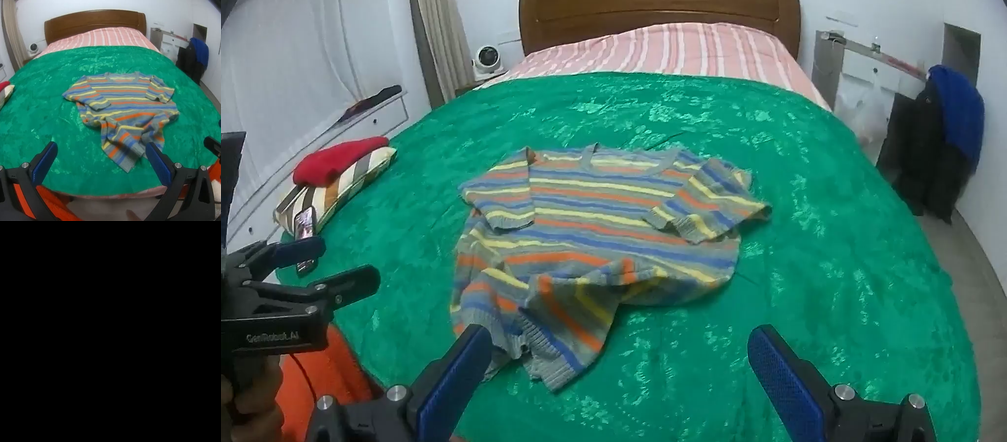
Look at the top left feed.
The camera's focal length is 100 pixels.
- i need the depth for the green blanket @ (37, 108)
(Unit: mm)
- About 342 millimetres
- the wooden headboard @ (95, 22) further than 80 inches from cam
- Nope
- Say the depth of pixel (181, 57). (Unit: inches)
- About 58.0 inches
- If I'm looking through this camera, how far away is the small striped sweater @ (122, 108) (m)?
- About 0.338 metres
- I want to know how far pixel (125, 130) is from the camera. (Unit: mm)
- About 259 millimetres
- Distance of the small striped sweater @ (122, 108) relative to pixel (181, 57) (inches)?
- About 79.3 inches
